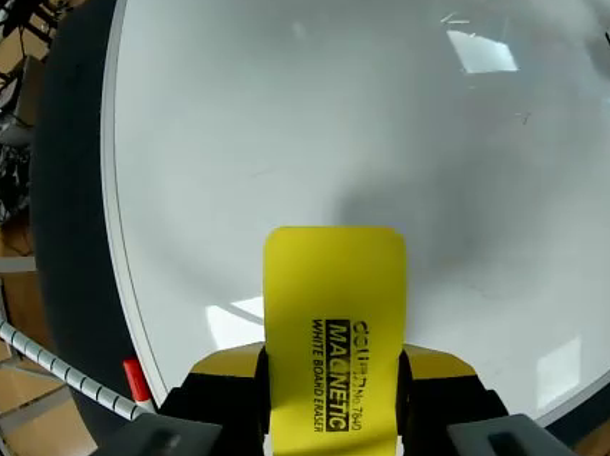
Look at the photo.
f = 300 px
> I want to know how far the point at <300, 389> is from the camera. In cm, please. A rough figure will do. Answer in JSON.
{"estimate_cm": 9}
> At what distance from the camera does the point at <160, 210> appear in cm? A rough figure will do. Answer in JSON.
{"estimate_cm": 21}
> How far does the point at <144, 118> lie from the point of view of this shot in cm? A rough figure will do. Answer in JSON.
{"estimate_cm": 21}
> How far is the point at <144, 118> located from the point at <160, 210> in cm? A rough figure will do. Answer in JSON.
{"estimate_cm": 8}
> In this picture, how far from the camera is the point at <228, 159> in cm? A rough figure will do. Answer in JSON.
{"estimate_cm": 20}
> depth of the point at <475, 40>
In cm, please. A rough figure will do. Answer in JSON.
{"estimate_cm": 18}
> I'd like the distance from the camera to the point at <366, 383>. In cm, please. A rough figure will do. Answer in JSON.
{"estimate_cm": 9}
